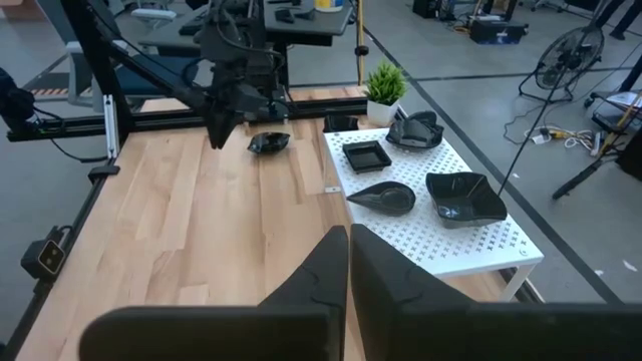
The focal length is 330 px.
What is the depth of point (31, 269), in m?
0.49
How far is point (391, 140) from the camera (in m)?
0.56
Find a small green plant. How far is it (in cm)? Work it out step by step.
Location: (386, 80)
Edges: (371, 99), (400, 70)
Size in pixels = √((400 - 371)² + (99 - 70)²) = 41 px
True size ≈ 10.1 cm
Distance from the camera = focal length · true size / size in pixels = 330 · 10.1 / 41 = 81.3 cm
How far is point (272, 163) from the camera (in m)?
0.75
